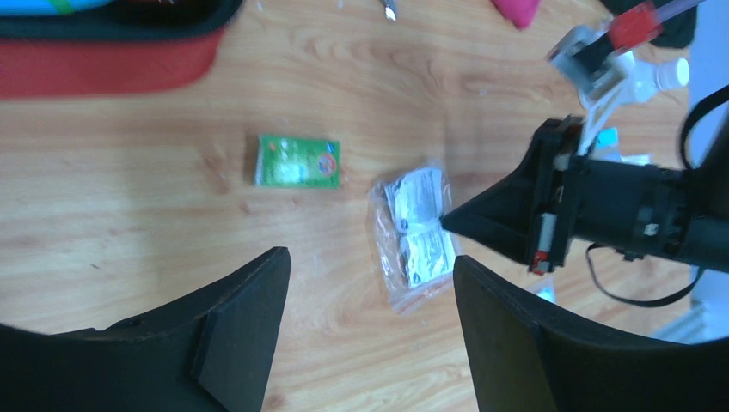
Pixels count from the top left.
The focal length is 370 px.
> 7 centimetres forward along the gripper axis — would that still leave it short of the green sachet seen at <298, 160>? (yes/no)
yes
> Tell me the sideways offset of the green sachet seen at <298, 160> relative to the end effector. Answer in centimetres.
left by 5.0 centimetres
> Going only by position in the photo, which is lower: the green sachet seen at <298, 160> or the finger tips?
the finger tips
